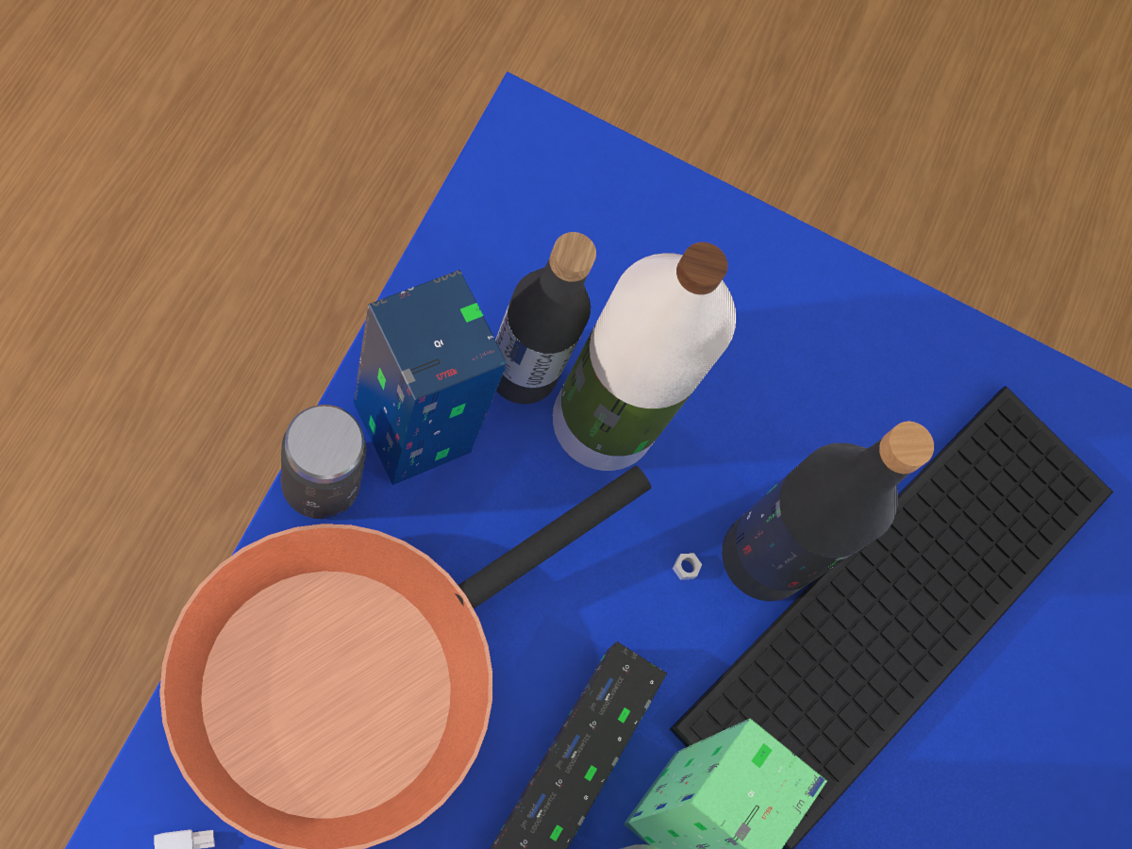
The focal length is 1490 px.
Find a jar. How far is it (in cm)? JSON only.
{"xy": [322, 461], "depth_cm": 107.2}
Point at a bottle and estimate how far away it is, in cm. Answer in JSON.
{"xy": [545, 321], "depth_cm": 108.7}
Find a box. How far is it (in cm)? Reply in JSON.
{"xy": [727, 794], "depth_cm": 95.9}
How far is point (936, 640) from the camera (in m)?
1.216
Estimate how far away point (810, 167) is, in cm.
218.3
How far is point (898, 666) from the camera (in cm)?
120.0
